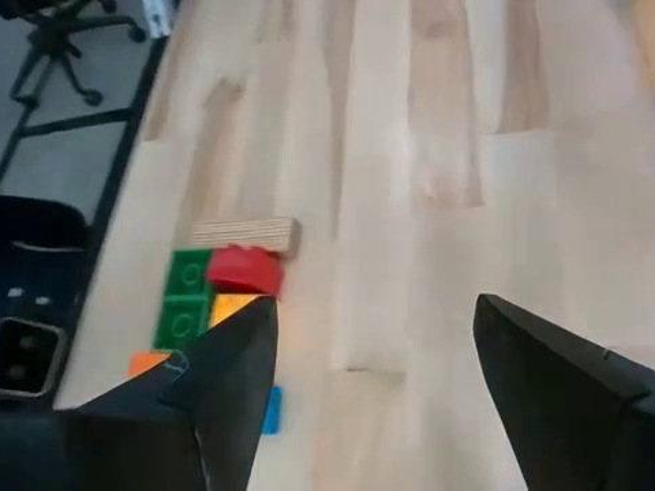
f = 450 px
Query: If the red studded block at column 244, row 272 is nudged a bit to the right in the camera view, does the horizontal gap between it and the orange block at column 142, row 356 shrink?
Result: no
Query: In image pixels, stepping by dx = x of the red studded block at column 244, row 272 minus x of the orange block at column 142, row 356 moves you which way, right or left?
Result: right
Query: Going from the top of the image toward the bottom, which do you get to later: the red studded block at column 244, row 272 or the orange block at column 142, row 356?
Result: the orange block
